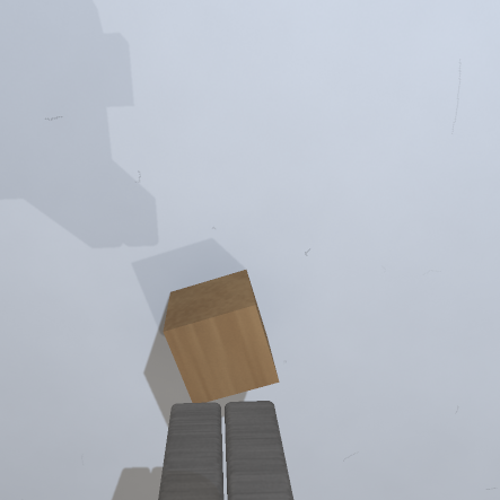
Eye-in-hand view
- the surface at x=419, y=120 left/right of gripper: right
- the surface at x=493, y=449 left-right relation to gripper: right
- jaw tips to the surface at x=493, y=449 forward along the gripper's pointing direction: 4 in
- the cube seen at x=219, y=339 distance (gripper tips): 2 in
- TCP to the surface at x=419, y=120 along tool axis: 3 in
